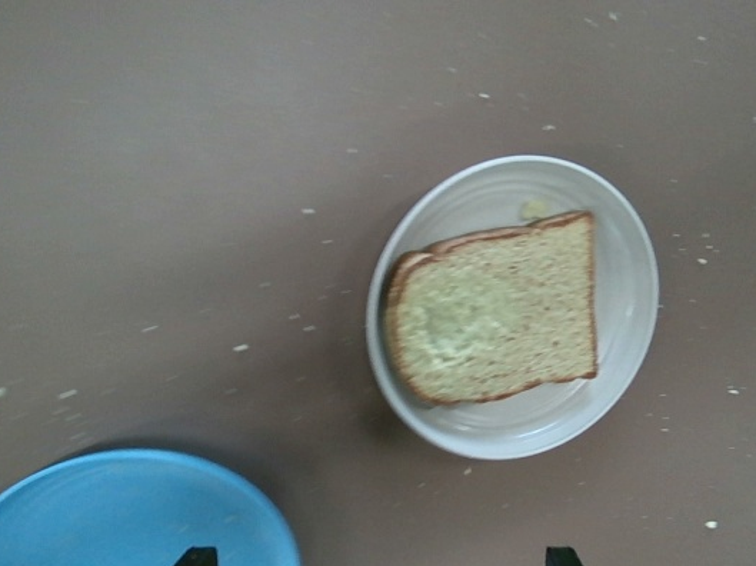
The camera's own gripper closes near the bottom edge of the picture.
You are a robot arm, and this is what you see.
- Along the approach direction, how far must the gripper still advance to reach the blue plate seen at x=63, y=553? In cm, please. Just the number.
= 16.9
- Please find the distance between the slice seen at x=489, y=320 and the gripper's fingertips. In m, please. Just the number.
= 0.214
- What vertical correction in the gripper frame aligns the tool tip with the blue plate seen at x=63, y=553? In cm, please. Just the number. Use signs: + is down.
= 7.9
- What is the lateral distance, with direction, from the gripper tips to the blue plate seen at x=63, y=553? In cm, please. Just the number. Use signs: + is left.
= 21.0
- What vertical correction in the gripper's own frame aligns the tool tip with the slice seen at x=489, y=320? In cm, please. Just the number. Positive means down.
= -6.4
